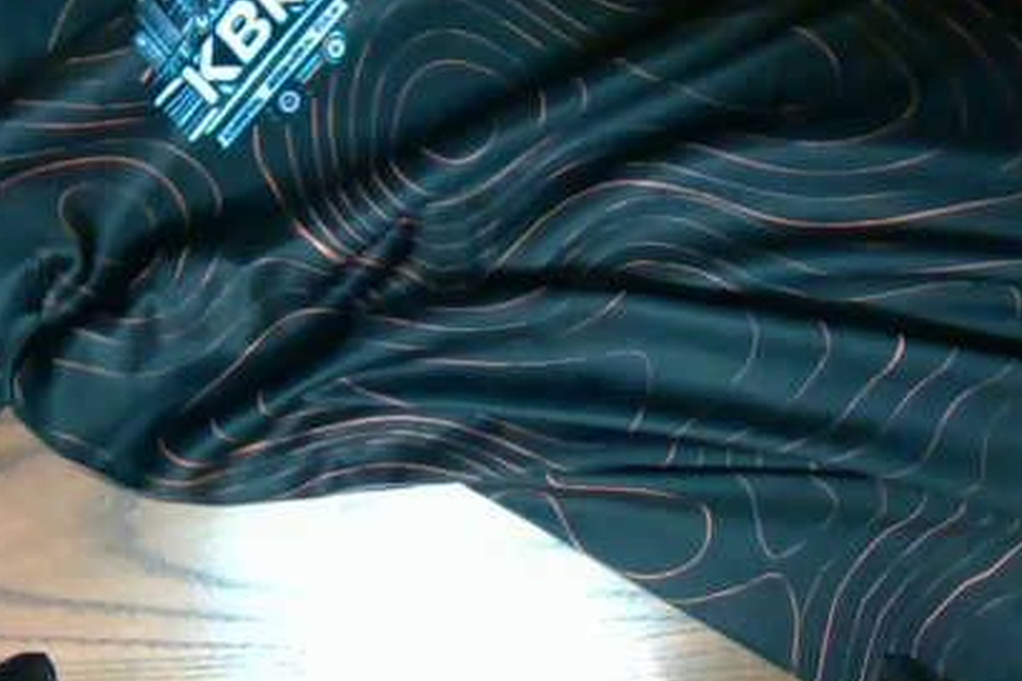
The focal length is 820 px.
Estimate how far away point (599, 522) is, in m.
0.300
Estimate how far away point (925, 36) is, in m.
0.259
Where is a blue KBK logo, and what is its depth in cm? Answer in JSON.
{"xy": [234, 41], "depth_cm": 26.5}
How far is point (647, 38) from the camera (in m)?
0.264
